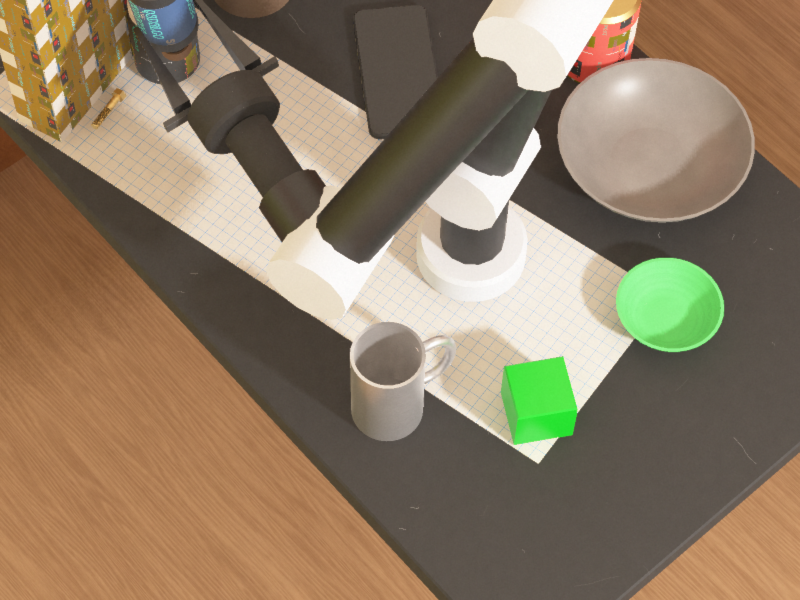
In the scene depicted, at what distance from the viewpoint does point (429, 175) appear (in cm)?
157.1

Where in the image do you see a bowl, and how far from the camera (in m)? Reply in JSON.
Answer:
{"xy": [656, 140], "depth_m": 1.910}

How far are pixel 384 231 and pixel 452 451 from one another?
0.238m

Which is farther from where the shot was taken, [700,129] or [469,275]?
[700,129]

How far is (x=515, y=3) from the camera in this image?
144.8 cm

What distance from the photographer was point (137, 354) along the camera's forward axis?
2.702 metres

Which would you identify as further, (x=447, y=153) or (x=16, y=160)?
(x=16, y=160)

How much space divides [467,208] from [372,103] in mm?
274

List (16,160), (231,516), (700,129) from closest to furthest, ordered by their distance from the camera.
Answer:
(700,129)
(231,516)
(16,160)

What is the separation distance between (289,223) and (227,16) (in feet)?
1.314

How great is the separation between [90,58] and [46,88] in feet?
0.222

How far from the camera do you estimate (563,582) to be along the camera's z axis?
168.1 centimetres

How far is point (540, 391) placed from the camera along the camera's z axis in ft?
5.615

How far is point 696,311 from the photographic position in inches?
71.30

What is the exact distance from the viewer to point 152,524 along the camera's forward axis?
101.35 inches

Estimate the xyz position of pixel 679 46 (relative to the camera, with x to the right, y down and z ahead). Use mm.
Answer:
(338, -307, 2326)

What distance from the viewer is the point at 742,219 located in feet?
6.134

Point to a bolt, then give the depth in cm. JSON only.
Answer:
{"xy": [109, 107], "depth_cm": 191.3}

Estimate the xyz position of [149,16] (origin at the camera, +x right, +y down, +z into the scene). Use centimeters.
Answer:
(-22.4, -25.4, 172.1)
